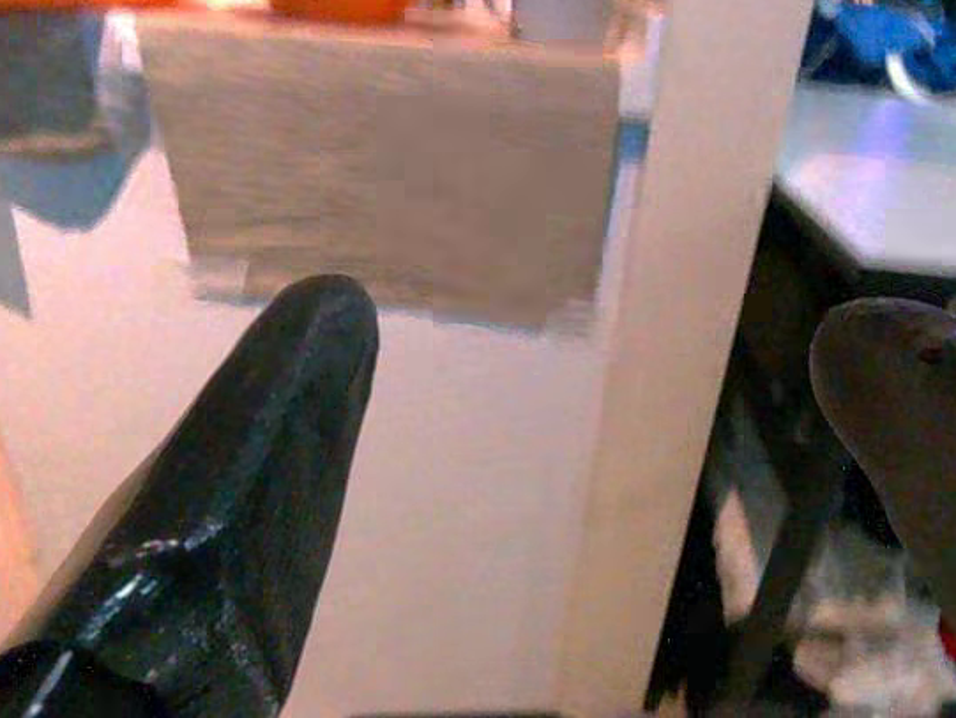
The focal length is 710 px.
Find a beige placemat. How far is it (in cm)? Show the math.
Pixel: (426, 161)
Edges: (165, 141), (608, 191)
Span in pixels = √((608 − 165)² + (191 − 141)²) = 446 px
Actual span ≈ 32.7 cm
Distance from the camera = focal length × actual span / span in pixels = 710 × 32.7 / 446 = 52.1 cm
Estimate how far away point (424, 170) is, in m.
0.52
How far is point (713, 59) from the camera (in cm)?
47.1
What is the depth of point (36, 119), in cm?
50.3
